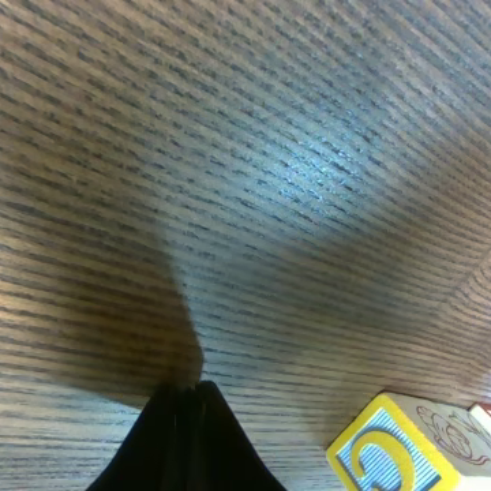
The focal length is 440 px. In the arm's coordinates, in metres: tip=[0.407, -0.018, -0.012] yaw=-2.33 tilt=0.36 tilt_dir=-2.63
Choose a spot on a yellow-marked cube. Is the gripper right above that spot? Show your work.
Yellow-marked cube: at (413, 445)
Where the gripper would land: (179, 389)
Error right in the picture ≈ 0.059 m
Error up in the picture ≈ -0.026 m
Picture right, in the arm's axes = (cos(yaw), sin(yaw)) = (cos(-2.33), sin(-2.33)) = (-0.688, -0.725)
Picture up, in the arm's axes = (-sin(yaw), cos(yaw)) = (0.725, -0.688)
Move = error right × picture right + error up × picture up = 0.059 × (-0.688, -0.725) + (-0.026) × (0.725, -0.688) = (-0.059, -0.025) m
New position = tip + move = (0.407, -0.018) + (-0.059, -0.025) = (0.348, -0.043) m
Distance to move = √((-0.059)² + (-0.025)²) = 0.064 m
Lined up (within 0.02 m)? 0.064 ≥ 0.02, so no
